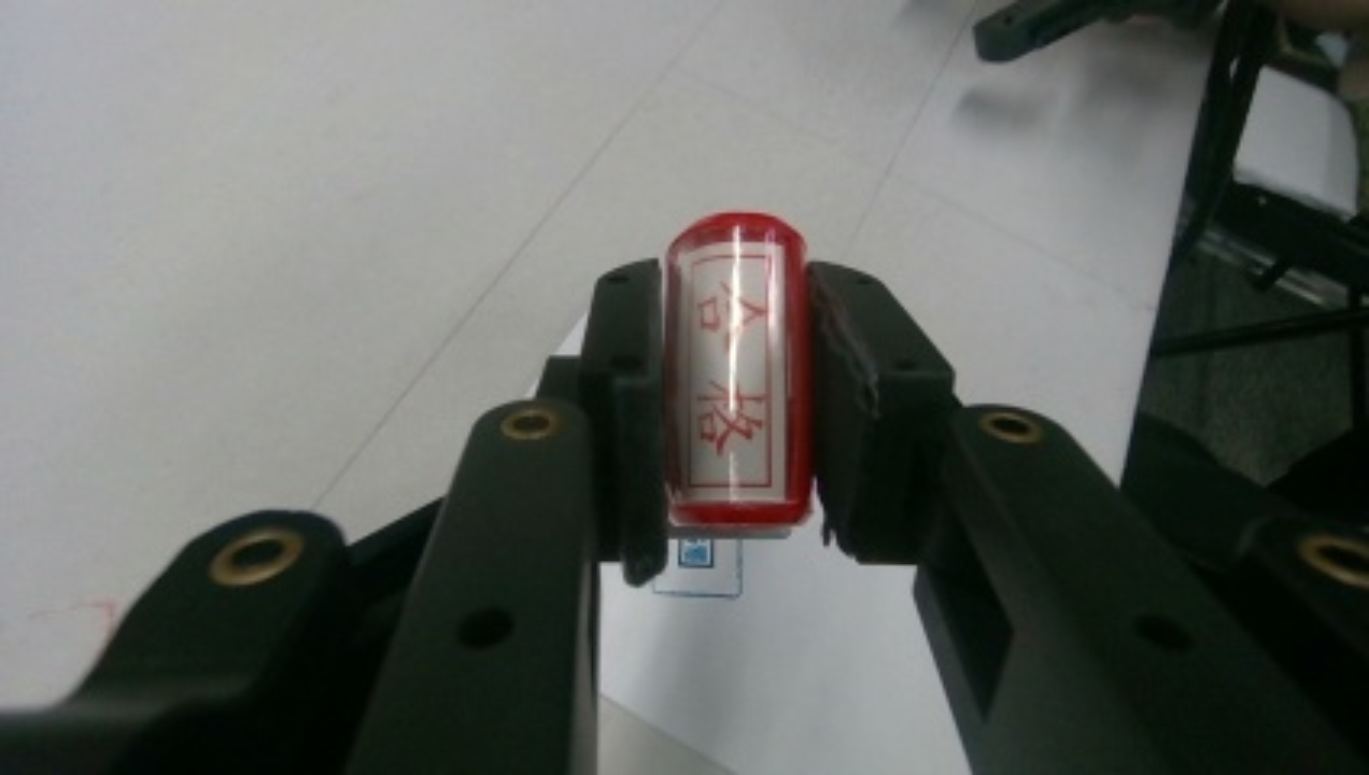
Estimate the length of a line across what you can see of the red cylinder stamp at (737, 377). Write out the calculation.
Actual span ≈ 4.7 cm
Endpoints: (737, 214), (737, 527)
Apparent span = 527 − 214 = 313 px
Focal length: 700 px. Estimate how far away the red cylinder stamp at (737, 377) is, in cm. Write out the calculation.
Depth = focal length × actual span ÷ apparent span = 700 × 4.7 ÷ 313 = 10.5 cm
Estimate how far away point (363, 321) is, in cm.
20.5
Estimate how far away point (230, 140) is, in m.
0.226
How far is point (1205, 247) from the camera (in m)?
1.177
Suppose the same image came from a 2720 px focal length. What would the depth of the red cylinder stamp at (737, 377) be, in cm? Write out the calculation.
Depth = focal length × actual span ÷ apparent span = 2720 × 4.7 ÷ 313 = 40.8 cm
